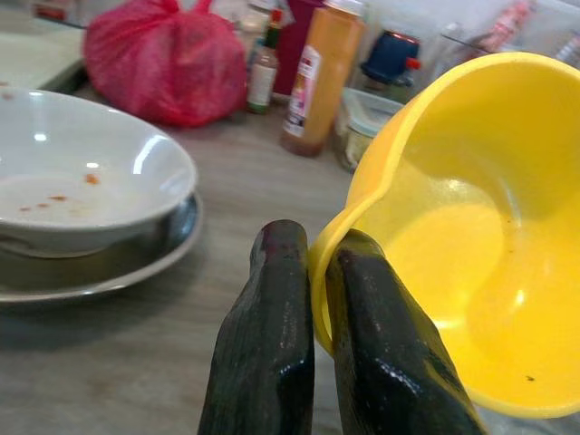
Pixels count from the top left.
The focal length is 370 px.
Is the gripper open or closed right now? Closed on a yellow container's rim.
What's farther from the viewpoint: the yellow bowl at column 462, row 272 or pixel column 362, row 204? yellow bowl at column 462, row 272
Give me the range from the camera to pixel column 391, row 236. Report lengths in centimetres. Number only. 14.8
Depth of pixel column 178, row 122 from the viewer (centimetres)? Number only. 39.0
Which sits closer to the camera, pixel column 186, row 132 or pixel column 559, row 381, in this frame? pixel column 559, row 381
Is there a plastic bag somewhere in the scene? Yes, there is a pink plastic bag at the back.
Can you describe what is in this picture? A gripper with black fingers holds a yellow plastic container by its rim above a counter, with a stained white bowl on a metal dish, a pink plastic bag and several bottles around it.
